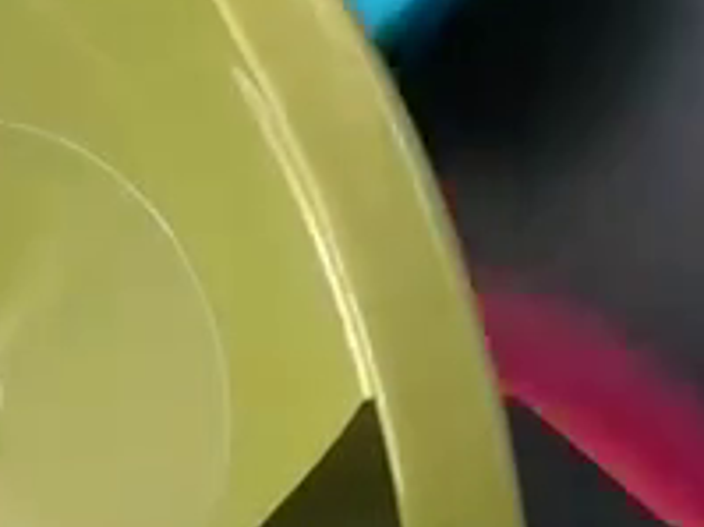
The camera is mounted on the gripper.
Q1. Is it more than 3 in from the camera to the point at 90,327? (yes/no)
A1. yes

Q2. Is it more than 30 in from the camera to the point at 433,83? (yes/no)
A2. no

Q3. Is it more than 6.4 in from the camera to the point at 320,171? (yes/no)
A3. no

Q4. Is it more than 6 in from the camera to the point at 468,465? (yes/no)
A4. no

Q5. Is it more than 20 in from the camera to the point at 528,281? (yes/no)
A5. no

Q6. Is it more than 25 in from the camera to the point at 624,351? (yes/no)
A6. no

